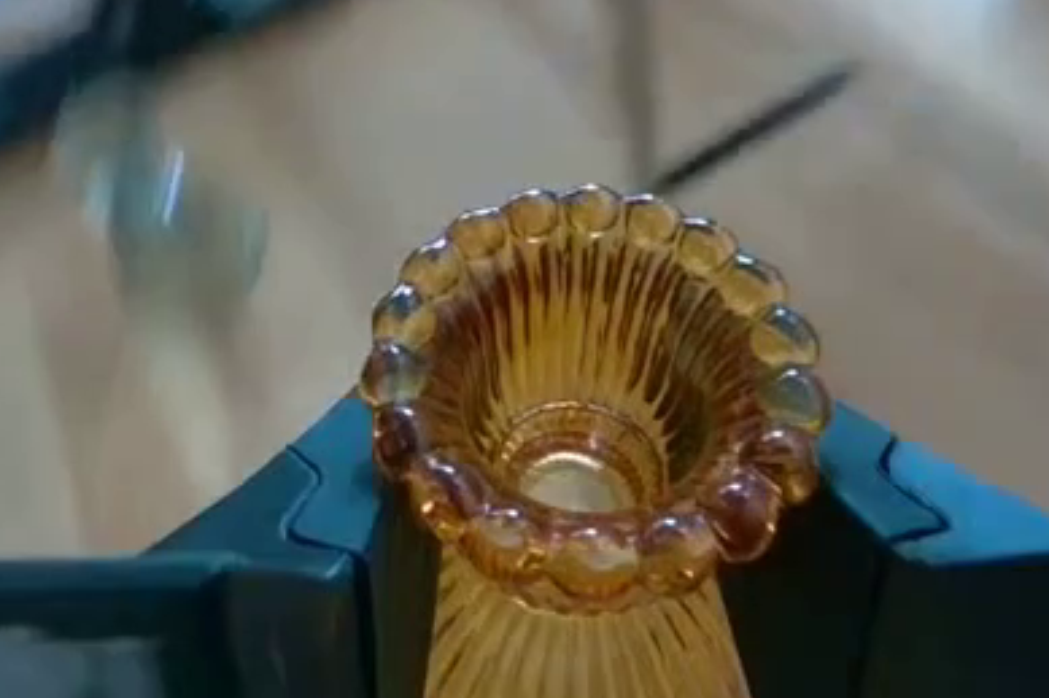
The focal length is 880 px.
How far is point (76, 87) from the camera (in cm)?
45.8
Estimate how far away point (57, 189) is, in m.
0.419
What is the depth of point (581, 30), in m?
0.431
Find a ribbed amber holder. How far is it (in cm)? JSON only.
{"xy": [594, 394], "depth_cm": 9.8}
